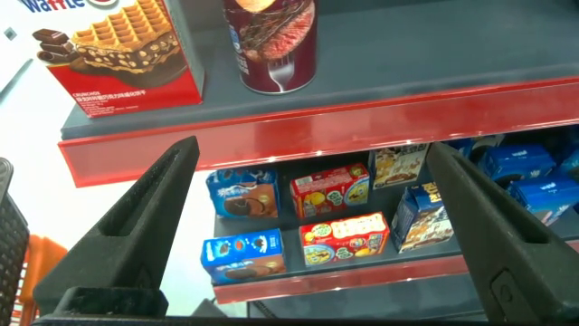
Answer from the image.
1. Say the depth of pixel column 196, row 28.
Approximately 313mm.
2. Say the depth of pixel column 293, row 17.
Approximately 189mm.
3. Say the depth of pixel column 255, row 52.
Approximately 204mm.
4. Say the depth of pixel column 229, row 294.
Approximately 516mm.
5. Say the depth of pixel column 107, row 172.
Approximately 230mm.
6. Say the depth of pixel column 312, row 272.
Approximately 501mm.
